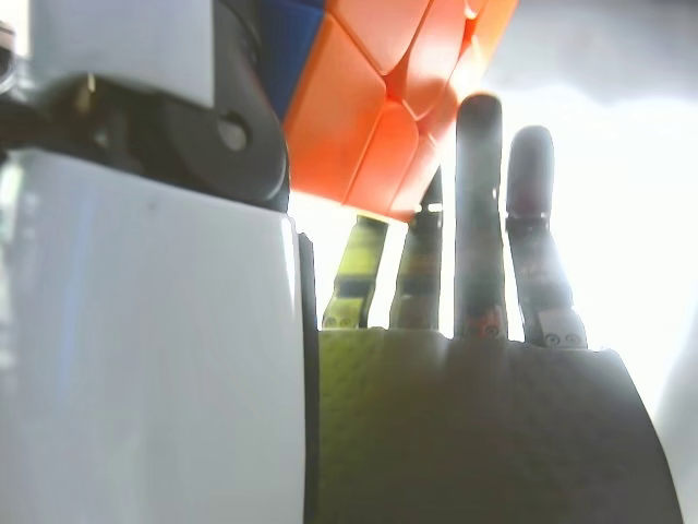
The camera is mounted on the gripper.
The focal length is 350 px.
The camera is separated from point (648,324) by 11.4in.
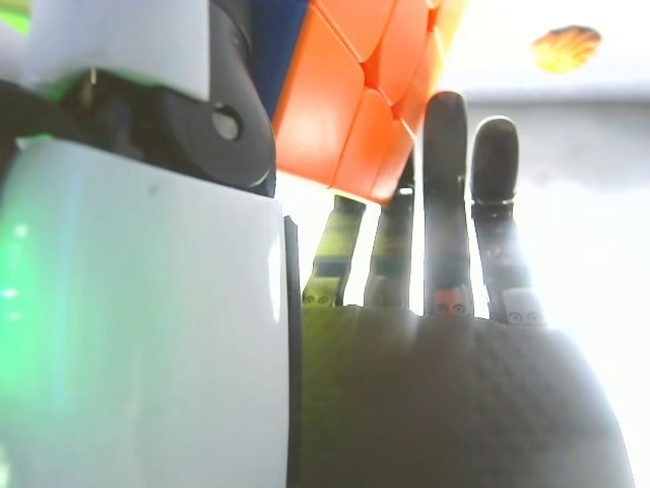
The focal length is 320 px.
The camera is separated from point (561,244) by 11.8in.
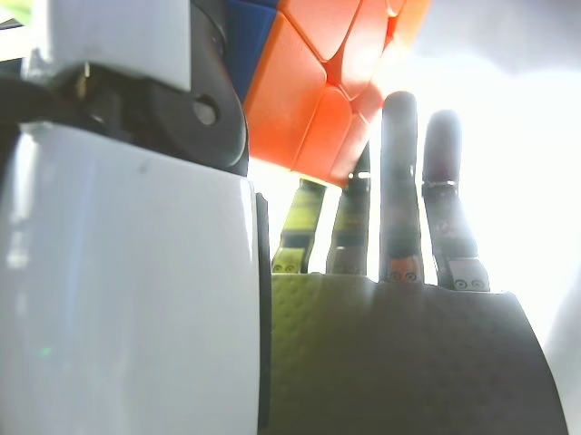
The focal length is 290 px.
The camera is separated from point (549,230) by 10.9in.
